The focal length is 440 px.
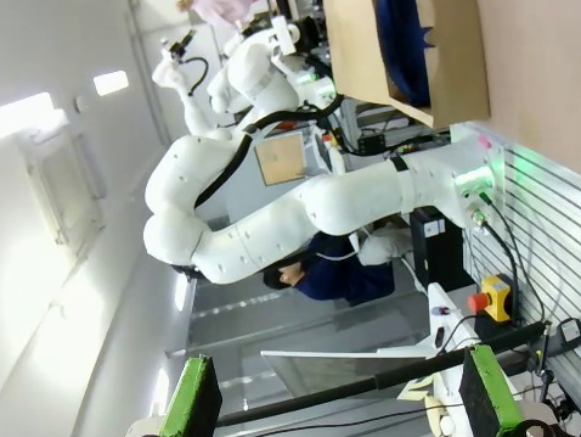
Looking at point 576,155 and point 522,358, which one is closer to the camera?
point 576,155

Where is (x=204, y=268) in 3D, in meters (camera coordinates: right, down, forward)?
(-0.178, 0.102, 0.902)

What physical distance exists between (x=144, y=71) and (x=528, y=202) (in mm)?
5260

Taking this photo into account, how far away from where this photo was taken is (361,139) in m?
2.399

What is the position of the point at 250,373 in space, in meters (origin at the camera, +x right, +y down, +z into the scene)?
(-0.360, 1.360, 3.745)

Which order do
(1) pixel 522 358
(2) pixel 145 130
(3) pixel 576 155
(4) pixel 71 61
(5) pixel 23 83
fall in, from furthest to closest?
1. (2) pixel 145 130
2. (4) pixel 71 61
3. (5) pixel 23 83
4. (1) pixel 522 358
5. (3) pixel 576 155

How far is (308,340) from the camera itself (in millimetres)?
3905

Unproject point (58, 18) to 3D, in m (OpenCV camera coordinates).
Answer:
(-1.906, -1.657, 3.042)

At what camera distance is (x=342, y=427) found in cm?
296.0

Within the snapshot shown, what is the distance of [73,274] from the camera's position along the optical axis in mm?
2557

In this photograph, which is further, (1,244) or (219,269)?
(1,244)

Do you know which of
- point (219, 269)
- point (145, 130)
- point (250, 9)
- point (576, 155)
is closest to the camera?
point (576, 155)

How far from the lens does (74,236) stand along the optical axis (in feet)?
8.796

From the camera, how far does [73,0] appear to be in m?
3.364

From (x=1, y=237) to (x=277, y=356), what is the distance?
178.4 cm

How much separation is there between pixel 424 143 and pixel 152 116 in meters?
3.722

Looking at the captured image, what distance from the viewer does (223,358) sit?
400.2 centimetres

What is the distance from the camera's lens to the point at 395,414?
9.597 ft

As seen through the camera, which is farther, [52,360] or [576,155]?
[52,360]

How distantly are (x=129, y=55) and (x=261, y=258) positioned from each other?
4.716 m

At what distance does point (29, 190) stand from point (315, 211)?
2155 millimetres

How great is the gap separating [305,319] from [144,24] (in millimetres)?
4154

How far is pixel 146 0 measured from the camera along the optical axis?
5050mm
